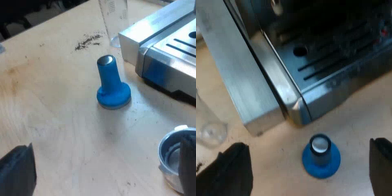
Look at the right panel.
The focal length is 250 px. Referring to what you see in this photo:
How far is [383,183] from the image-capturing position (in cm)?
10.0

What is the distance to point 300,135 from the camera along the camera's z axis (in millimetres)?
320

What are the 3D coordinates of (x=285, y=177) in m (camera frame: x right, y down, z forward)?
(-0.010, 0.098, 0.303)

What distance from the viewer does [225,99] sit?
0.349 metres

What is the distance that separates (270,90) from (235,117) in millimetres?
78

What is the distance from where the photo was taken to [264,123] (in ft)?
1.002

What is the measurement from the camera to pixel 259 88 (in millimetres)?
292

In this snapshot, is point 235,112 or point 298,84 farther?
point 235,112

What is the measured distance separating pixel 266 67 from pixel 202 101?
0.277ft

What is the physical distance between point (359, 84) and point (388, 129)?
0.225 feet

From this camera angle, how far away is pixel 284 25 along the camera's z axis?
0.312 m

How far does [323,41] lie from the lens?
29.9 cm

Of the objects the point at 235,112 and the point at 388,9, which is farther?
the point at 235,112

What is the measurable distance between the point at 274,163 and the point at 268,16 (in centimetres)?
18.4

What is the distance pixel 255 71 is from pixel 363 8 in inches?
6.09

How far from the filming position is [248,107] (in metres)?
0.285

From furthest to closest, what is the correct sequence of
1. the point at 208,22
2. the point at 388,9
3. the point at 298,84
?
the point at 208,22, the point at 388,9, the point at 298,84

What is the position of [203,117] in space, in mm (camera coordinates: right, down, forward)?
(-109, 23, 307)

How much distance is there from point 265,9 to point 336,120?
0.168 meters

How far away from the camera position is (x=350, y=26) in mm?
303

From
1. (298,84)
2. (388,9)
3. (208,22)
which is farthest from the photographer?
(208,22)

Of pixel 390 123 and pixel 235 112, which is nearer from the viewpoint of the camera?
pixel 390 123

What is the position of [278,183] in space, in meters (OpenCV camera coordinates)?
(-0.019, 0.104, 0.302)
